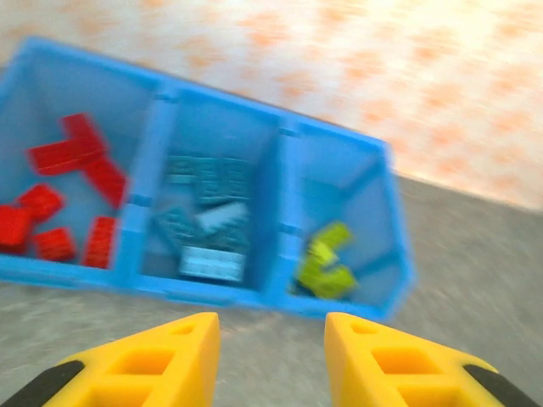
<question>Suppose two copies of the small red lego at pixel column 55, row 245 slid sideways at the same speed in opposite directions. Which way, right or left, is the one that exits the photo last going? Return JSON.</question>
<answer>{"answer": "right"}</answer>
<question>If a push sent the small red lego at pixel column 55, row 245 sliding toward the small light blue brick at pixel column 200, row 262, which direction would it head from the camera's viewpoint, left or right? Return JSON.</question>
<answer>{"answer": "right"}</answer>
